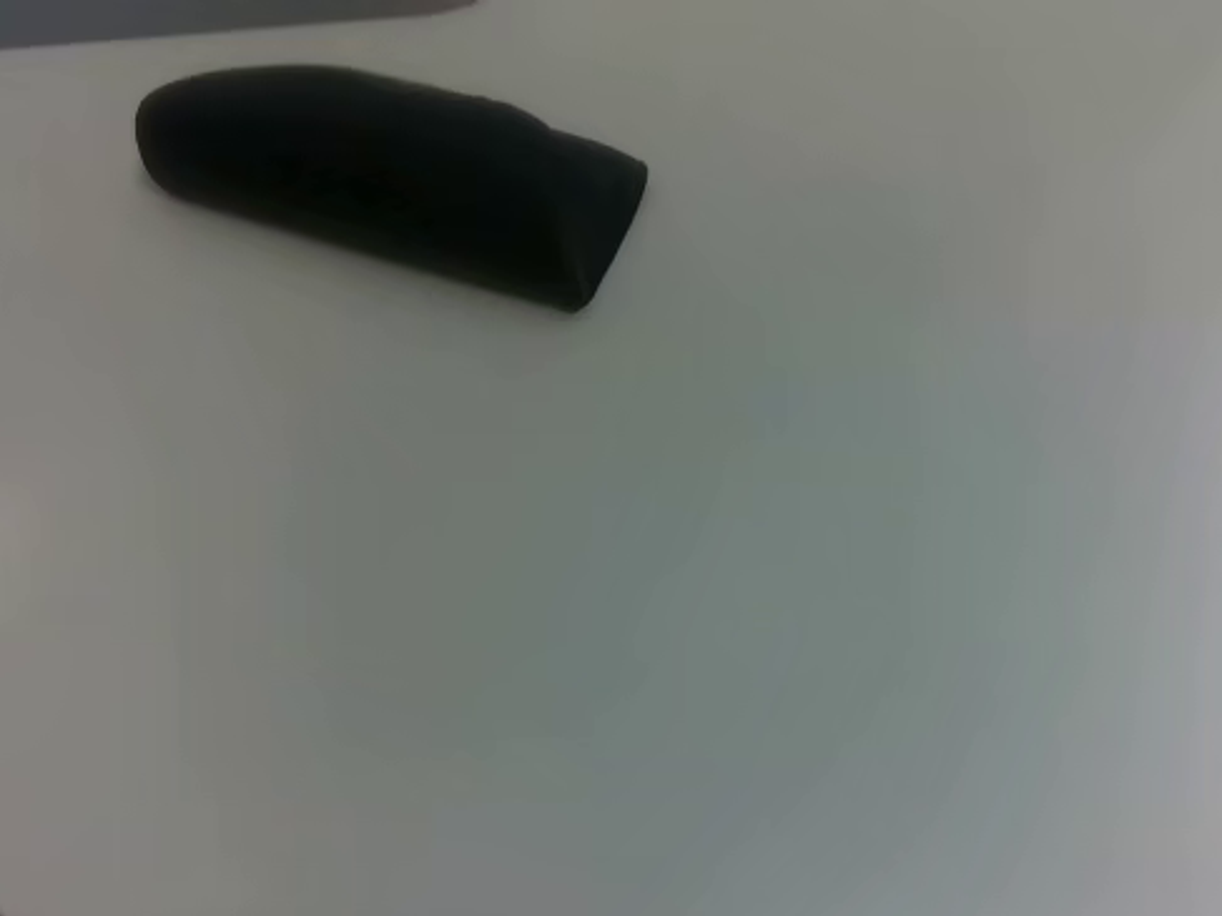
<question>Okay, and how long is the case @ (392, 179)?</question>
<answer>18.4 centimetres</answer>
<question>More than 10 centimetres wide: is that true of the case @ (392, 179)? Yes or no?</question>
<answer>No</answer>
<question>i need the depth for the case @ (392, 179)</question>
<answer>52.2 centimetres</answer>
